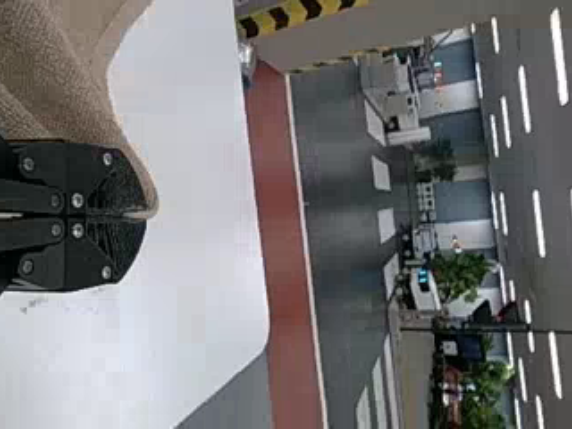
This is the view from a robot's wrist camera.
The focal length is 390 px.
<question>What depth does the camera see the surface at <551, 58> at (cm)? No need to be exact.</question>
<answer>The depth is 579 centimetres.</answer>
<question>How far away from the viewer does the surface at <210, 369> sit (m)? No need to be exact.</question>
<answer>Close to 0.40 metres.</answer>
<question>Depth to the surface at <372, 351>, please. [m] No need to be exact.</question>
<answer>I'd say 4.93 metres.</answer>
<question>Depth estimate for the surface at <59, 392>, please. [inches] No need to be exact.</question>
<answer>It's roughly 10 inches from the lens.</answer>
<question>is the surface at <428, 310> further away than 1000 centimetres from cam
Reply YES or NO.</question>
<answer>NO</answer>
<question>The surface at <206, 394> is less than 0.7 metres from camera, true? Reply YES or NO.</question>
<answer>YES</answer>
